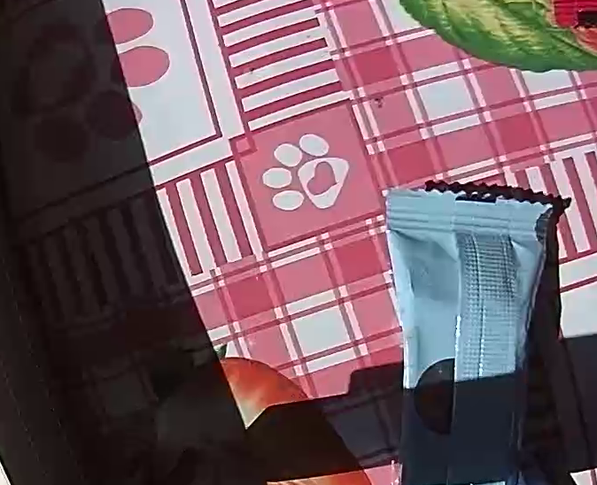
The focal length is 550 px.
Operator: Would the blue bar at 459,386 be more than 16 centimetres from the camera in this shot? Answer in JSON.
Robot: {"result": false}
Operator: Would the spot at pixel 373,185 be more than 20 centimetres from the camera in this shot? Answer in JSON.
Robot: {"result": false}
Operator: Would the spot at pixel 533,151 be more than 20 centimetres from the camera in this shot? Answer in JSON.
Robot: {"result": false}
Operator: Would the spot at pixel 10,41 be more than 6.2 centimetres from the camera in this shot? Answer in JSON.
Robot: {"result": true}
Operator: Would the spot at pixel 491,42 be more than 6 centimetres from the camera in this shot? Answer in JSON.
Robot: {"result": true}
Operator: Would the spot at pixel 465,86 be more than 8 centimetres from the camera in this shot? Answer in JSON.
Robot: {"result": true}
